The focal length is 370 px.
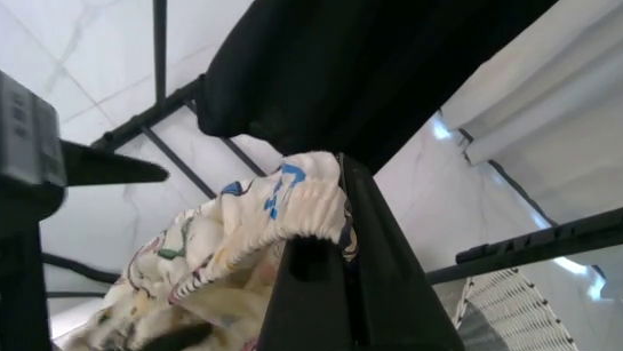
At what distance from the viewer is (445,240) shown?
116.9 centimetres

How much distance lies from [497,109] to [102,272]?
1.21 metres

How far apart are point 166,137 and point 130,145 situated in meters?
0.09

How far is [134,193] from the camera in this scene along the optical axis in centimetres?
89.1

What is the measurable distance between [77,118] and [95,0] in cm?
39.4

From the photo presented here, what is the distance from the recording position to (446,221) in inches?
47.27

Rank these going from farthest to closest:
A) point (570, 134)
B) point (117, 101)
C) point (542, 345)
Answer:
point (570, 134), point (117, 101), point (542, 345)

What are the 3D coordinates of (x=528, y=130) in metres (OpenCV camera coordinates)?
(0.654, -0.134, 1.125)

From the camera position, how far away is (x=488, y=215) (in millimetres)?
1273

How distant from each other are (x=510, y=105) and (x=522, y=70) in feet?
0.40

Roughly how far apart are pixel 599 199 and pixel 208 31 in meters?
1.34

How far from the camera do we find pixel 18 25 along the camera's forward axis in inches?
37.16

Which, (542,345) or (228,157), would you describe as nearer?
(542,345)

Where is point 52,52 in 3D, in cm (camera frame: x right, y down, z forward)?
(-68.0, -32.4, 95.1)

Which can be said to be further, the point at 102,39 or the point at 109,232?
the point at 102,39

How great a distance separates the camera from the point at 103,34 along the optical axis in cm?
102.3

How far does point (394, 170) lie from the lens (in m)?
1.21

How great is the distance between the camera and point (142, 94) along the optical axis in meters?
1.00

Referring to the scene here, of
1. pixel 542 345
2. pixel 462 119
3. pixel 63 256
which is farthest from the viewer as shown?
pixel 462 119

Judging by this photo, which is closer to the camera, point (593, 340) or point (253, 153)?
point (253, 153)

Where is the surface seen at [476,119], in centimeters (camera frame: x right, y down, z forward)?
(55.8, -19.0, 126.6)

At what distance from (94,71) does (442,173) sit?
110.4 centimetres

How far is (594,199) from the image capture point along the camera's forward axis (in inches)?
46.86
